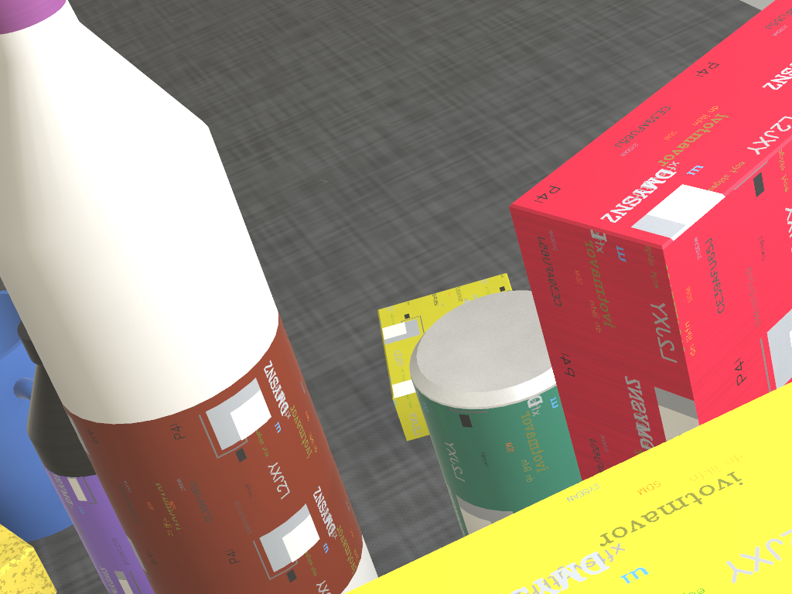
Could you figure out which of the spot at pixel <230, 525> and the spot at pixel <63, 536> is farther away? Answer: the spot at pixel <63, 536>
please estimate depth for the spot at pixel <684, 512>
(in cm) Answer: around 25.8cm
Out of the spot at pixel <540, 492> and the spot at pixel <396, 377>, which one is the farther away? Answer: the spot at pixel <396, 377>
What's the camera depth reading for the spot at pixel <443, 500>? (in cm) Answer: around 71.3cm
